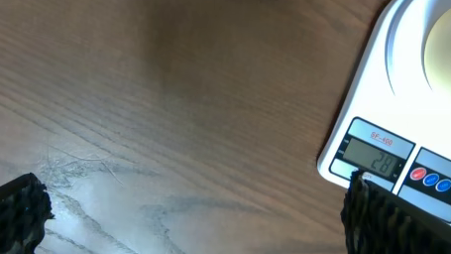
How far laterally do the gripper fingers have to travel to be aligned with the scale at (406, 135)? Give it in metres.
0.188 m right to line up with the scale at (406, 135).

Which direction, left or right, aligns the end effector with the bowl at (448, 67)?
Should be right.

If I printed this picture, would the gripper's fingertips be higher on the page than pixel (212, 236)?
Yes.

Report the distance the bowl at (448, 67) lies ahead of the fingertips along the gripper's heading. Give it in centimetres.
The bowl at (448, 67): 15.1 cm.

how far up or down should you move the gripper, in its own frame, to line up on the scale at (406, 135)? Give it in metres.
The gripper's vertical error to the scale at (406, 135), expressed in its own frame, is 0.095 m down.

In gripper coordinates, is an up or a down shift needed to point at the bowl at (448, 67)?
To aim directly at the bowl at (448, 67), the end effector must shift, in its own frame, down.

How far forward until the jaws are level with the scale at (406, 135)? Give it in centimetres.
16.9 cm or so.

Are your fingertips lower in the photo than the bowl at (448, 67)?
Yes.

